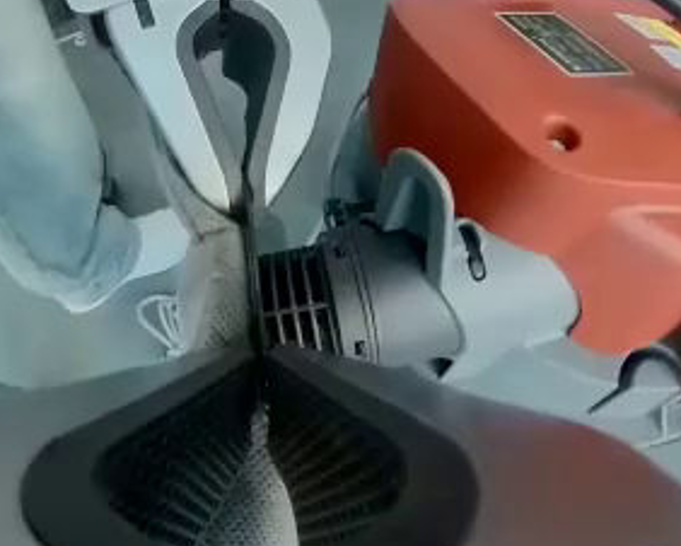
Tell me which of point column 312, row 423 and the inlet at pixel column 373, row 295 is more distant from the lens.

The inlet at pixel column 373, row 295 is farther.

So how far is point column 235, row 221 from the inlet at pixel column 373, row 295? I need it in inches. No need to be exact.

About 2 inches.

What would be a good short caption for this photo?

Gripper beside an orange-red machine

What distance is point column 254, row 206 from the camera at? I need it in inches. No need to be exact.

The camera is 5 inches from point column 254, row 206.

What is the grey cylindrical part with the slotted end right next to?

It is right next to the big orange-red machine housing.

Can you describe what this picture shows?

A gripper's dark fingers are near a grey cylindrical part with a black slotted end on an orange-red machine, with someone's leg and pale shoe on the floor to the left.

